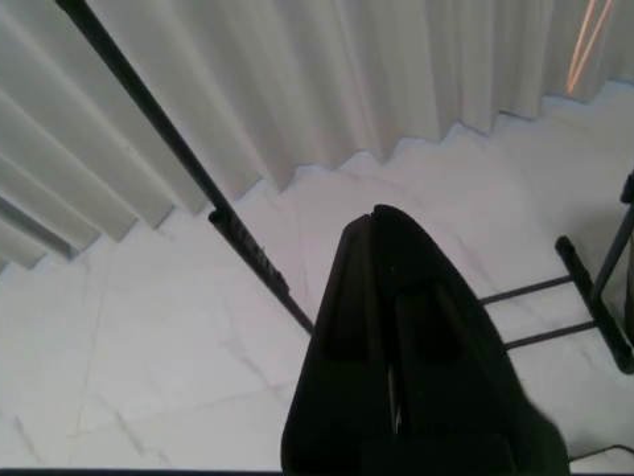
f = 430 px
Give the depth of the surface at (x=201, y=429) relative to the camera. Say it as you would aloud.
one hundred twenty-three centimetres
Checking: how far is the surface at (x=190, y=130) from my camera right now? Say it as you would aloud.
one hundred forty-one centimetres
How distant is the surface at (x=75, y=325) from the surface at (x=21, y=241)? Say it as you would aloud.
forty-three centimetres
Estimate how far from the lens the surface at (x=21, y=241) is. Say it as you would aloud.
one hundred seventy centimetres
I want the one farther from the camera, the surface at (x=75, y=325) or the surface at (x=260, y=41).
the surface at (x=75, y=325)
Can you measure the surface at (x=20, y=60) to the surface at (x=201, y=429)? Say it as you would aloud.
one hundred thirteen centimetres
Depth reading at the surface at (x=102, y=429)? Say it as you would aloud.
one hundred thirty-two centimetres
